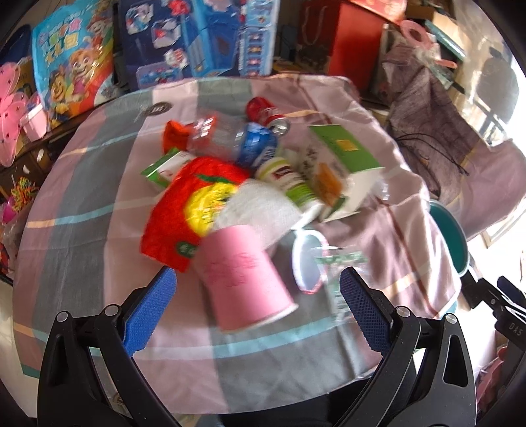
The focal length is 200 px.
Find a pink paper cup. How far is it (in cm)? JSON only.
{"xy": [245, 282], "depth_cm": 14.7}
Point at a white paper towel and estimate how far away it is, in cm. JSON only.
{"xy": [260, 210], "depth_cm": 22.2}
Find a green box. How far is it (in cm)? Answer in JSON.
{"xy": [345, 158], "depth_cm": 20.6}
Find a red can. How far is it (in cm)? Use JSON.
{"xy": [266, 113], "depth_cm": 33.6}
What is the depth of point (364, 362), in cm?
15.6
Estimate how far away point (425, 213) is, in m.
0.26
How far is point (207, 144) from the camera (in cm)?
24.8
